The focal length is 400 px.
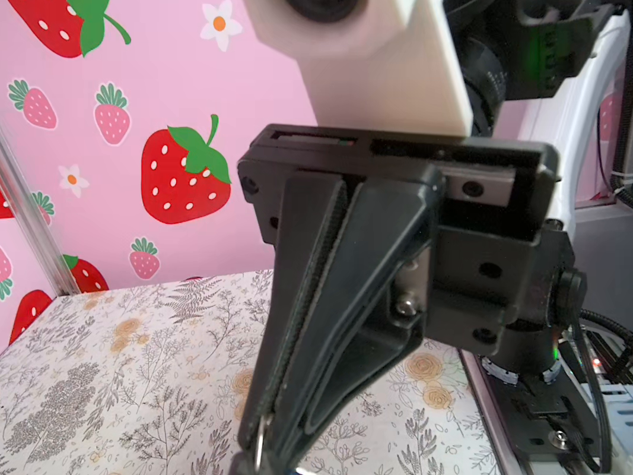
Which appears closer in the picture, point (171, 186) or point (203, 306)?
point (203, 306)

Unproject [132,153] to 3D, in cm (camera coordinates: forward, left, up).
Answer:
(66.9, 33.1, 13.9)

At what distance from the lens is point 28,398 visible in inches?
19.87

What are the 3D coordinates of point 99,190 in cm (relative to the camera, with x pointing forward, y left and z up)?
(70.3, 41.6, 8.3)

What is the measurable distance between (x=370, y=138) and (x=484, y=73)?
3.46 inches

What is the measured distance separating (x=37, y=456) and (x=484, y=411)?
19.36 inches

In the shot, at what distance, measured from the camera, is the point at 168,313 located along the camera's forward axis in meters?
0.622

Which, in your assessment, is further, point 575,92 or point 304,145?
point 575,92

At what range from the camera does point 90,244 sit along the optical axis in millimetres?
755

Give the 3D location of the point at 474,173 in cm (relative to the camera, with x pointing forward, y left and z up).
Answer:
(12.9, -4.6, 1.8)

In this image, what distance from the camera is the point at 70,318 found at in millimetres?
664

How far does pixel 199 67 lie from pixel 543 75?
0.514 m

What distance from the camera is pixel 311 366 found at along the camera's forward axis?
0.342ft

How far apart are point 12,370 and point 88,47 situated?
49.7cm

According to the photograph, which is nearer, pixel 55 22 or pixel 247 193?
pixel 247 193

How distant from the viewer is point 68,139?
0.663 meters

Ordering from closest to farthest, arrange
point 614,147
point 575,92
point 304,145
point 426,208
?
point 426,208 < point 304,145 < point 575,92 < point 614,147

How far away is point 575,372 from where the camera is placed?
41.9 cm

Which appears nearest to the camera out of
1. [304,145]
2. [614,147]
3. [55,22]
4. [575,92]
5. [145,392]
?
[304,145]

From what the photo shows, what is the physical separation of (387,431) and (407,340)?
0.283 m

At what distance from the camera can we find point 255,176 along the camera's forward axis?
0.147 metres

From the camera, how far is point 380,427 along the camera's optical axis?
40.2cm

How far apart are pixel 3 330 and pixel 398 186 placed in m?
0.814
